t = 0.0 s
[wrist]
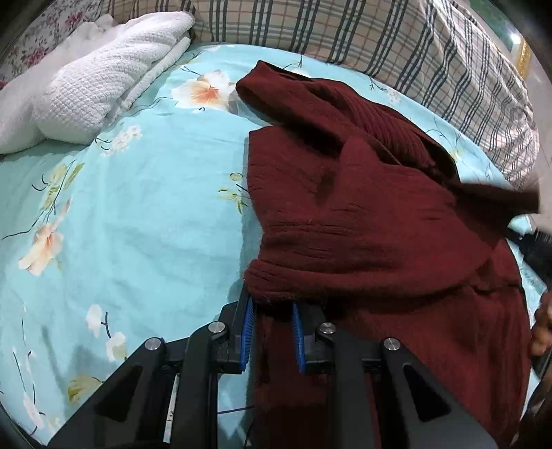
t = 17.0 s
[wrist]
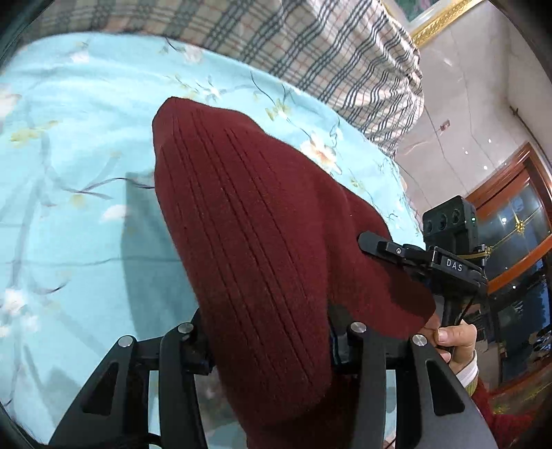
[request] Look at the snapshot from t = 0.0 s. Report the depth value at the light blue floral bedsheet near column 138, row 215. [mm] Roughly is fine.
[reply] around 121 mm
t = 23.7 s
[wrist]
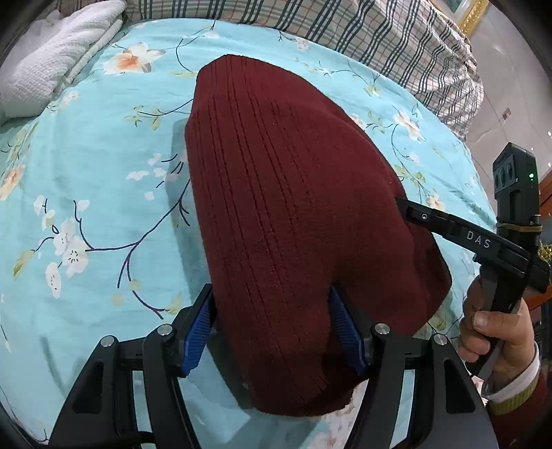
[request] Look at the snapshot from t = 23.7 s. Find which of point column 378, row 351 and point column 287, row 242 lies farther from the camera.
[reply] point column 287, row 242
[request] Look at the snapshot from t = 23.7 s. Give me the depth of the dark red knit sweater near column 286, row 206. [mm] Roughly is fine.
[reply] around 98 mm
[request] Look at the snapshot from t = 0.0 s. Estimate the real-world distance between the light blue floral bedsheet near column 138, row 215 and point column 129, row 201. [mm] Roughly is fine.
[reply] around 14 mm
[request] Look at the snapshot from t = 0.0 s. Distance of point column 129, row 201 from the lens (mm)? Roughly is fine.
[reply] around 123 mm
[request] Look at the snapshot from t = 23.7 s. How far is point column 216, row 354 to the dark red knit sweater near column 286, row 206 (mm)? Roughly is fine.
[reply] around 90 mm
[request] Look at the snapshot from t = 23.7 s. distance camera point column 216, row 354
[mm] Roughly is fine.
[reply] around 104 mm
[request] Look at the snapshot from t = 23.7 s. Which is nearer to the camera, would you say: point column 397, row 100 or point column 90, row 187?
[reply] point column 90, row 187
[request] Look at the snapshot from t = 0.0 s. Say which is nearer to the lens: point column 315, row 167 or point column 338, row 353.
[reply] point column 338, row 353
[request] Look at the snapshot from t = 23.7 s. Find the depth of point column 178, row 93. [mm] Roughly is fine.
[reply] around 194 mm
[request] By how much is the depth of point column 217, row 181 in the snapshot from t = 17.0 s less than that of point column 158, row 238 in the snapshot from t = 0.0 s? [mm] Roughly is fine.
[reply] 24 mm
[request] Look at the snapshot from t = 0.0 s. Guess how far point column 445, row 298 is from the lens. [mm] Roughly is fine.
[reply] around 117 mm
